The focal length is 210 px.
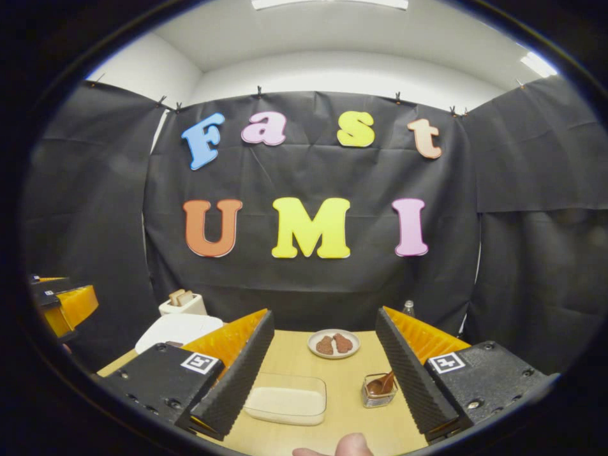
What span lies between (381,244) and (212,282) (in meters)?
0.874

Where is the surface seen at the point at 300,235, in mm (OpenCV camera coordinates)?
(-19, 38, 975)

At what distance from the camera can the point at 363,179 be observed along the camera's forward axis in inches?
38.92

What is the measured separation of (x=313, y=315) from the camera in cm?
92.1

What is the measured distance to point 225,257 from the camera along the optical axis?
95.1 centimetres

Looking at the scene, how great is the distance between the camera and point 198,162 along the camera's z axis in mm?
949

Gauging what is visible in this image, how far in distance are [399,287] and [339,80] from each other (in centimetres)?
152.1

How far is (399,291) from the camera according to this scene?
2.958ft

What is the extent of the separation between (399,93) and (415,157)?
60.5 centimetres

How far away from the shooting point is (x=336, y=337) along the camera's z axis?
74.0cm

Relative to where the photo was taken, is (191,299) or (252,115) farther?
(252,115)

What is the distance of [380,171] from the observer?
3.216 feet

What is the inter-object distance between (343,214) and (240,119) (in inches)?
33.09

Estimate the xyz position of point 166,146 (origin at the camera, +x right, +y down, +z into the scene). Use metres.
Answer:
(-0.842, -0.555, 0.928)

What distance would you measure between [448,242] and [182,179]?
4.875ft

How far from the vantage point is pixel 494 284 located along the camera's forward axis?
67.1 centimetres

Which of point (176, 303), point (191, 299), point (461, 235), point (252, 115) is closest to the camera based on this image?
point (176, 303)

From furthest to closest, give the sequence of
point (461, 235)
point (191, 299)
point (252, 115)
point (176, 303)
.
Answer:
point (252, 115)
point (461, 235)
point (191, 299)
point (176, 303)

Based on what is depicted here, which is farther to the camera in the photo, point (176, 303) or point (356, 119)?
point (356, 119)

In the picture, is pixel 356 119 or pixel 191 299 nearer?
pixel 191 299

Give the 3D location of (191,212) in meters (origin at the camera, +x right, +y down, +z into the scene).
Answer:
(-0.591, -0.092, 0.949)

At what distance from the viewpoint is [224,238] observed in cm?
95.3

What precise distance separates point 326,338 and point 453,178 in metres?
1.178
